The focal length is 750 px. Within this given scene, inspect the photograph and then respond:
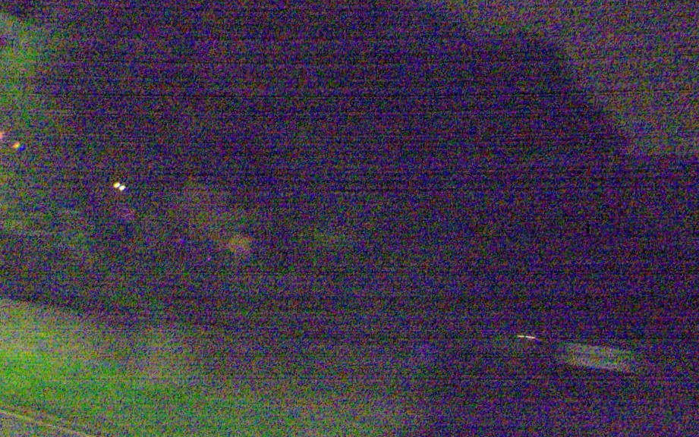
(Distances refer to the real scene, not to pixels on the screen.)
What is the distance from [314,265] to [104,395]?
277 cm

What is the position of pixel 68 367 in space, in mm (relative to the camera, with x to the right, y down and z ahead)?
(-3518, 1778, 9009)

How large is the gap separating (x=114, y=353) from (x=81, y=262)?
4.70ft

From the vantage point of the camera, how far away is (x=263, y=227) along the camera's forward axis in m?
8.75

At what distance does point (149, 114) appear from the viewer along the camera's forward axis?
893cm

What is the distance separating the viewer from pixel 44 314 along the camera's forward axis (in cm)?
1051

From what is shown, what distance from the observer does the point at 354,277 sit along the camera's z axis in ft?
27.3

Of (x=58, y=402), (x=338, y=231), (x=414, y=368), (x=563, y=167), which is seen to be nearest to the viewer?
(x=58, y=402)

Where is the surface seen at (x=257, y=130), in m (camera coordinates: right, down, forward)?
(-1.00, -0.90, 8.15)

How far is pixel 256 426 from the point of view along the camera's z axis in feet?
22.9

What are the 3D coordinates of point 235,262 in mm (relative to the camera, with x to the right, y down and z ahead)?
(-1334, 493, 8687)

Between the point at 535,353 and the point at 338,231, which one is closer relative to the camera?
the point at 338,231

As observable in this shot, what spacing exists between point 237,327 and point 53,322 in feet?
10.1

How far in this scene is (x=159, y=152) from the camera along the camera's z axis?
30.8 feet

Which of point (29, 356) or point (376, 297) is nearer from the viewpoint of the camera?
point (376, 297)

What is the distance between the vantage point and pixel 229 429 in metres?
6.71

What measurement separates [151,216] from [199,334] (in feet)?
5.00

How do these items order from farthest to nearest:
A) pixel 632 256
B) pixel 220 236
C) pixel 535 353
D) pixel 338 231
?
1. pixel 632 256
2. pixel 535 353
3. pixel 220 236
4. pixel 338 231

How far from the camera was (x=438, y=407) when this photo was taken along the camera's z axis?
8.01 meters

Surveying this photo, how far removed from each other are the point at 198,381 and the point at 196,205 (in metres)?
2.09

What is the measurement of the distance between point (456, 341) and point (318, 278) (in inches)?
69.4

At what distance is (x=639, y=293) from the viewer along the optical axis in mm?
19080

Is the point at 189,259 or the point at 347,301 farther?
the point at 189,259
